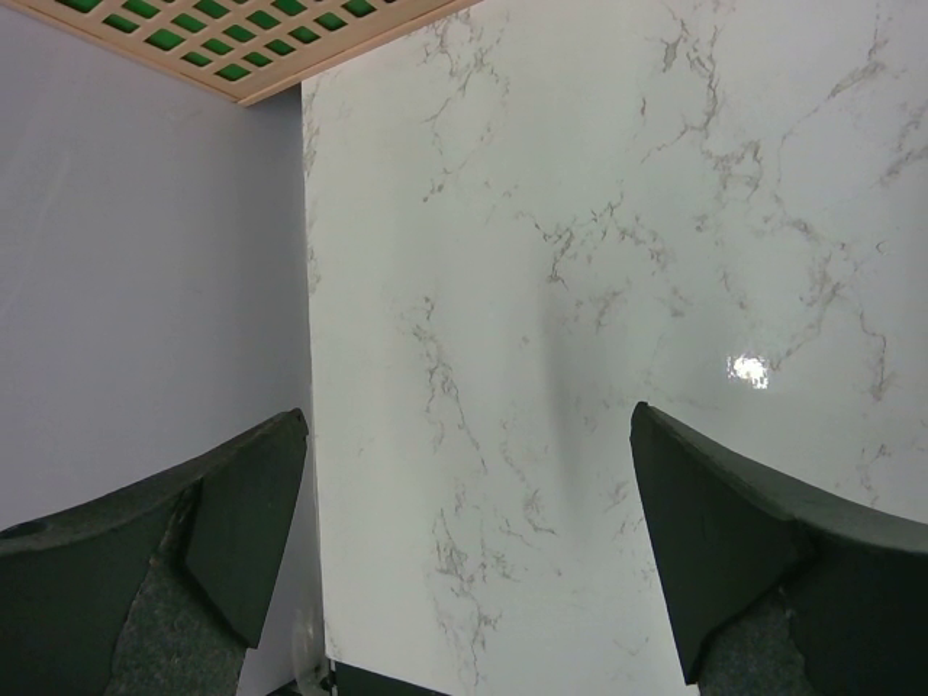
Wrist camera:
How far ahead of the fingertips, along the approach axis, is the peach plastic organiser at x=242, y=50? (Unit: cm)
around 25.4 centimetres
The peach plastic organiser at x=242, y=50, relative to the gripper: left side or right side?
left
